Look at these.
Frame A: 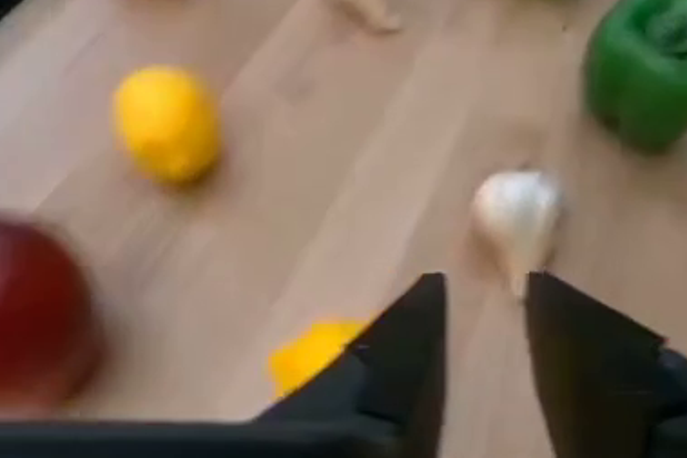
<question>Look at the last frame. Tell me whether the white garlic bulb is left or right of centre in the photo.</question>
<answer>Right</answer>
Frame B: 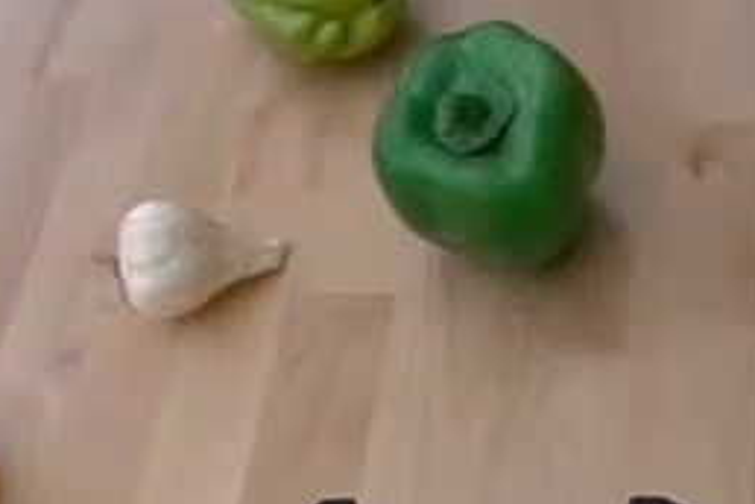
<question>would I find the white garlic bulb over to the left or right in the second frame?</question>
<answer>Left</answer>
